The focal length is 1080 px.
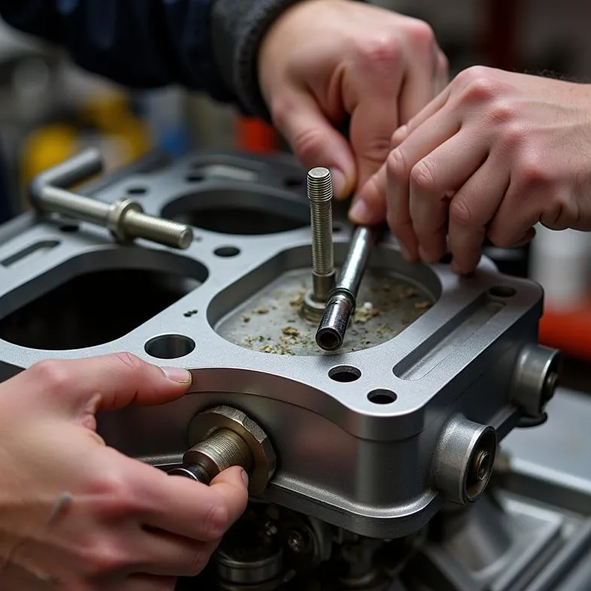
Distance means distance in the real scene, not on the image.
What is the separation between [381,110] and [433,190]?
0.12 meters

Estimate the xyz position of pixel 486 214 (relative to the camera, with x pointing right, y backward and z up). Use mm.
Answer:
(106, -597, 45)

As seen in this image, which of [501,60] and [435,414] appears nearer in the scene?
[435,414]

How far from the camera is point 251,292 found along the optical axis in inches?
25.4

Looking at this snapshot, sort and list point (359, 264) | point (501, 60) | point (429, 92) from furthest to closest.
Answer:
point (501, 60)
point (429, 92)
point (359, 264)

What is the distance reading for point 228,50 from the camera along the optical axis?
2.60ft

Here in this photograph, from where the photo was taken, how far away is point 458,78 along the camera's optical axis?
62cm

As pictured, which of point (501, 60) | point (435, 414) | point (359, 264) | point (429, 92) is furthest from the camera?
point (501, 60)

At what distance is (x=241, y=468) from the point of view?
0.51m

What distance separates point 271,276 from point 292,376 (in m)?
0.16

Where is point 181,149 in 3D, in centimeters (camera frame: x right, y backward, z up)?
(-23, -220, 30)

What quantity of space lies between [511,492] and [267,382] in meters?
0.35

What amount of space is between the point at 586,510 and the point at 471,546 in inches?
5.0

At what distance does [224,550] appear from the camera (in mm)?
568

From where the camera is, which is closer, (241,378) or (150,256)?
(241,378)

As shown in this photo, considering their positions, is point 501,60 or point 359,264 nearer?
point 359,264

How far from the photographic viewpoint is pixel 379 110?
2.31ft

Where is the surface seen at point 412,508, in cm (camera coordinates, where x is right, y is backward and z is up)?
(6, -51, -10)

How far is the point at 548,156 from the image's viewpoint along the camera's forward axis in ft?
1.93

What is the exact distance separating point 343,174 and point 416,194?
0.11 m

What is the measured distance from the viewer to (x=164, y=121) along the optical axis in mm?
2235

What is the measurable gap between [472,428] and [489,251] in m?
0.23

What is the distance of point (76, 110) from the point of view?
2.20 m
